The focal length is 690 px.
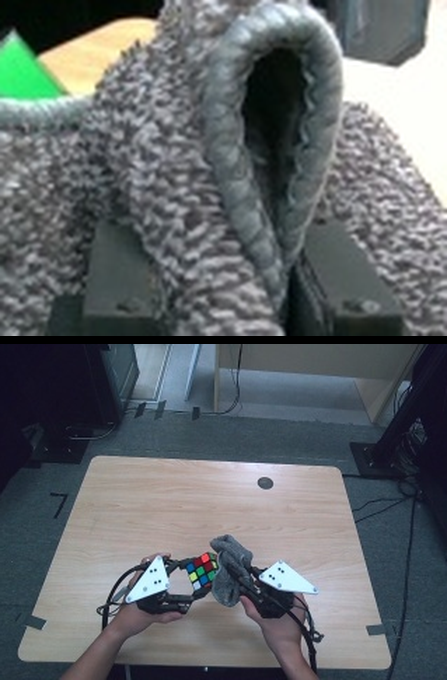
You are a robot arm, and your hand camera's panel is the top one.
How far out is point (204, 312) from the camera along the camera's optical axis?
8.0 centimetres

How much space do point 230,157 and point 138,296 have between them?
0.02 metres

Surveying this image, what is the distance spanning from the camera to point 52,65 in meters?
0.61

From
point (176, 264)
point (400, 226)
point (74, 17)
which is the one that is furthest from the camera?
point (74, 17)

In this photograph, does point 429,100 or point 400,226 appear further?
point 429,100

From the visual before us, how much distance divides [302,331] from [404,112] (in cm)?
43.0

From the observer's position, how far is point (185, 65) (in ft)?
0.31

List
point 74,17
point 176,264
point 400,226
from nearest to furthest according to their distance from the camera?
point 176,264
point 400,226
point 74,17

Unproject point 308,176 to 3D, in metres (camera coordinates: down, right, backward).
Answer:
(0.001, 0.011, -0.090)

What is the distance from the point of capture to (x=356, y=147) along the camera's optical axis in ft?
0.42

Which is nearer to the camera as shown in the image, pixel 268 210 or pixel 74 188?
pixel 268 210

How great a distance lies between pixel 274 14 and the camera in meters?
0.09

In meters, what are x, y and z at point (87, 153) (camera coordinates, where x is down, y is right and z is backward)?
(-0.002, -0.022, -0.111)

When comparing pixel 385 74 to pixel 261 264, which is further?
pixel 385 74

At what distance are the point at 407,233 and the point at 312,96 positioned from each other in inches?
1.28

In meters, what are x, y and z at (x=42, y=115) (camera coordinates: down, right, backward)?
(-0.010, -0.033, -0.124)

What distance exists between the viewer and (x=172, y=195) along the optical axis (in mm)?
87

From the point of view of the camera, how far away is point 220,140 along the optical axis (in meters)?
0.09

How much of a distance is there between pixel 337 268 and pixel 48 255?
4.5 centimetres

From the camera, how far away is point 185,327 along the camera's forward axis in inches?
3.14

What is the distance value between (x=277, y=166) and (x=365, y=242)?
0.078 feet

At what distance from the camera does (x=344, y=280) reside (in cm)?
8.3
